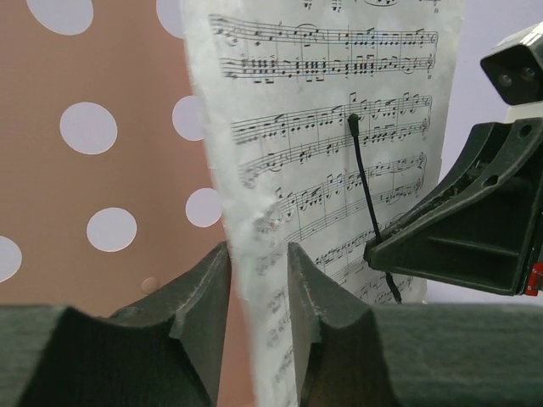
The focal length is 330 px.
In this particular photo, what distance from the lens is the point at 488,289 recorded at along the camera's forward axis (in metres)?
0.19

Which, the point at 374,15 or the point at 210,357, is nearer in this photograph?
the point at 210,357

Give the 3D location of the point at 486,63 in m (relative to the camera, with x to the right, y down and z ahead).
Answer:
(0.143, -0.098, 0.222)

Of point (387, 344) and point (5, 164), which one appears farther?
point (5, 164)

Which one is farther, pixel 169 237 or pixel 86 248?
pixel 169 237

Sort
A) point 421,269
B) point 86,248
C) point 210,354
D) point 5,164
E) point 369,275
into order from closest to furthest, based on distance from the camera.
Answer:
point 210,354 < point 5,164 < point 86,248 < point 421,269 < point 369,275

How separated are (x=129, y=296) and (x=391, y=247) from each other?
0.16 m

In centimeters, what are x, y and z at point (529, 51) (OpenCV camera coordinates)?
(15.2, -9.3, 19.5)

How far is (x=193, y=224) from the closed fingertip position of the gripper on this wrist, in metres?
0.07

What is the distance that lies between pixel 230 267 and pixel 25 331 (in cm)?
10.3

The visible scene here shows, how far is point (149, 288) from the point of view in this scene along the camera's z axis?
7.80 inches

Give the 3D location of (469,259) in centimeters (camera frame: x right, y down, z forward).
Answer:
(11.3, 3.0, 19.2)

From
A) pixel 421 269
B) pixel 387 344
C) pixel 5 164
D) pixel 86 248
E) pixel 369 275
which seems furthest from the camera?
pixel 369 275

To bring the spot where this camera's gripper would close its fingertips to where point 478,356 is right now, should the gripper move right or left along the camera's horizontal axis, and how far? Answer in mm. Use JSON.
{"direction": "right", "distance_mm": 25}

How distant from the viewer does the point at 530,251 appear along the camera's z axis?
18.0cm

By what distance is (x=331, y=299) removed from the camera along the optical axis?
8.3cm

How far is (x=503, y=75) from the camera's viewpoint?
0.22 metres

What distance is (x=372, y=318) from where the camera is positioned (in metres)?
0.03

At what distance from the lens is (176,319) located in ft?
0.22

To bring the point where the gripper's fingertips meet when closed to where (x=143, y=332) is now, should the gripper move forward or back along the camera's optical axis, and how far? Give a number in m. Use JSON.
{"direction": "back", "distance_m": 0.102}

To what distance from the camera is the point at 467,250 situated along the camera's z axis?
19.2 cm

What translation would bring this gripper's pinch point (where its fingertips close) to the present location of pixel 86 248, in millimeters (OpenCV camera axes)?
(-92, 2, 25)

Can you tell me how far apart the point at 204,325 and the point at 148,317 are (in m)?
0.02

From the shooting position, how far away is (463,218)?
0.19m

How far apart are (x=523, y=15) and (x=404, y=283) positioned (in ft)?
1.98

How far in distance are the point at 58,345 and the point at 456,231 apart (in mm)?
203
